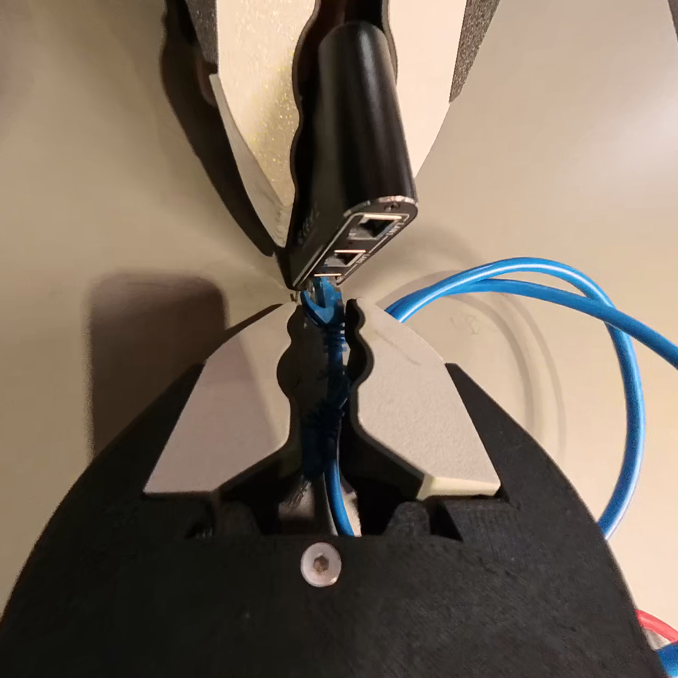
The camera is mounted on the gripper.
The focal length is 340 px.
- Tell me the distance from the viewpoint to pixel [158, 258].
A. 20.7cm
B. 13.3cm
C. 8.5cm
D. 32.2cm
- B.
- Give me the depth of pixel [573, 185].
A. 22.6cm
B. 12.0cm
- A.
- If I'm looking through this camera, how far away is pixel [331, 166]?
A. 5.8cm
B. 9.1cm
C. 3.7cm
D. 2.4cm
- B.
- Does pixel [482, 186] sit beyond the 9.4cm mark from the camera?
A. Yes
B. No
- A.
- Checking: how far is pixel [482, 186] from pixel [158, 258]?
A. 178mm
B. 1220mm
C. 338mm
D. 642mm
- A.
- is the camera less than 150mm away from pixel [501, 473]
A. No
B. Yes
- B.
